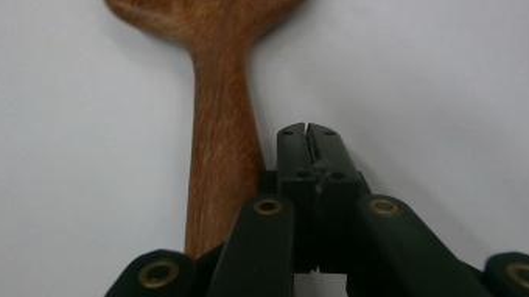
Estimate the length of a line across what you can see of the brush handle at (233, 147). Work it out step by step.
Actual span ~ 1.8 cm
Edges: (194, 146), (261, 148)
Span in pixels = sqrt((261 - 194)**2 + (148 - 146)**2) = 67 px
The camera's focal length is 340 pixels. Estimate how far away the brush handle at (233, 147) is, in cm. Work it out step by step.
Distance = focal length * actual span / span in pixels = 340 * 1.8 / 67 = 9.1 cm
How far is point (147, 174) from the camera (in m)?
0.12
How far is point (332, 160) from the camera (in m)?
0.08
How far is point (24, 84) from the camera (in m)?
0.13
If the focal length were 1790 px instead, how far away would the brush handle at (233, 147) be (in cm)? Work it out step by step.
Distance = focal length * actual span / span in pixels = 1790 * 1.8 / 67 = 48.1 cm
